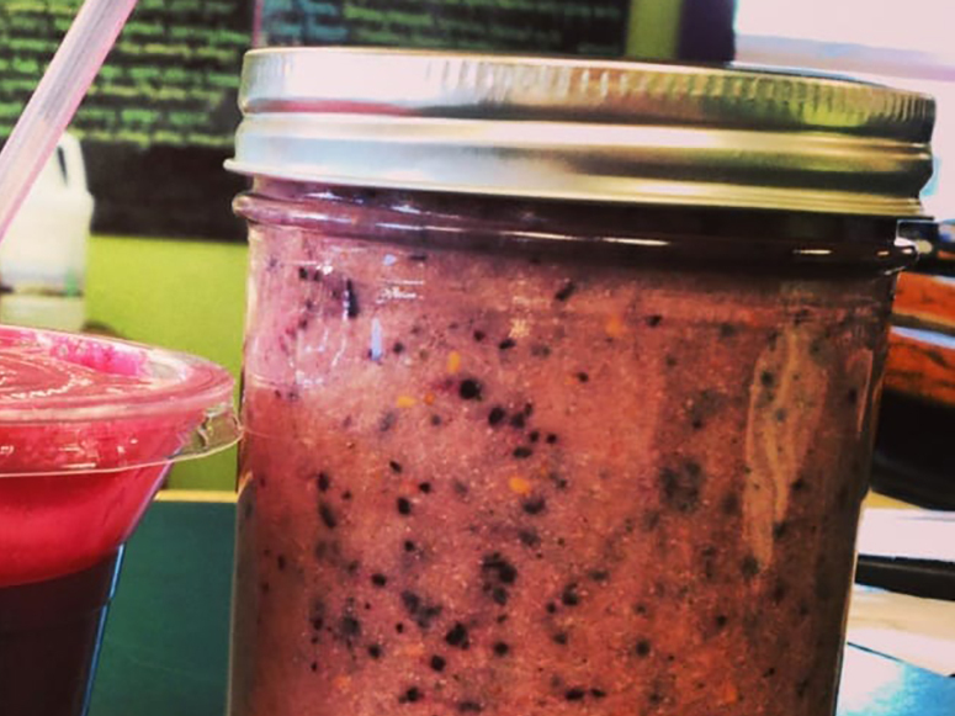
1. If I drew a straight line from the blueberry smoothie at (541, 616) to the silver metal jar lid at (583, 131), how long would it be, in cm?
About 6.4 cm
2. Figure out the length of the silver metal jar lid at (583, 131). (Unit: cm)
About 8.8 cm
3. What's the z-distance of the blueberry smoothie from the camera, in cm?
About 34.1 cm
